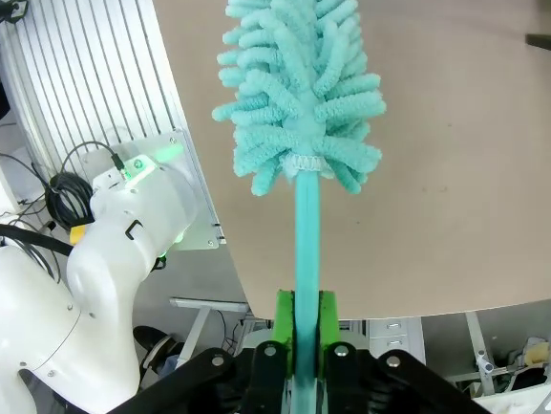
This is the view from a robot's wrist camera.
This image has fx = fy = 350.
the duster at (x=299, y=88) depth value ... 12.2 cm
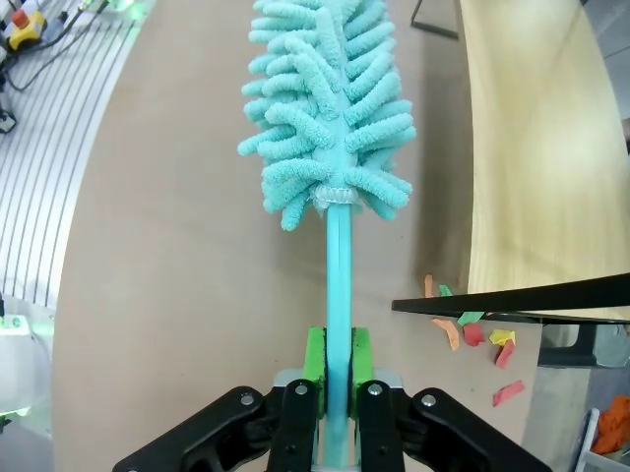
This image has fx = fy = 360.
the board at (x=532, y=147) depth value ... 23.6 cm
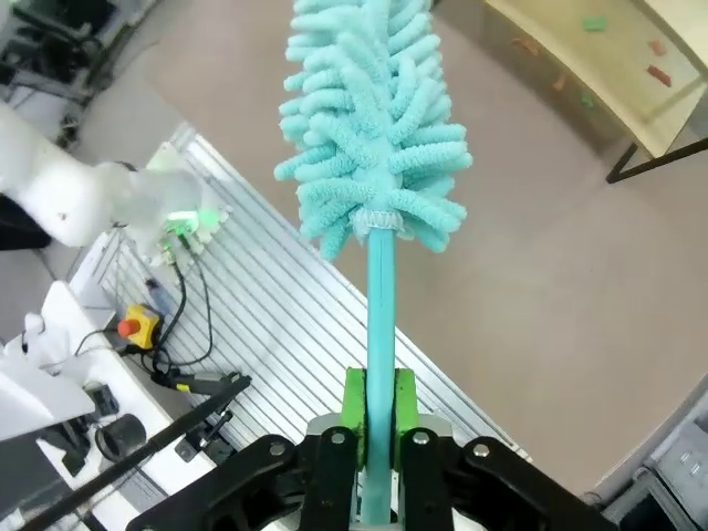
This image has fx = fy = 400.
pixel (x=303, y=133) depth value ... 13.7 cm
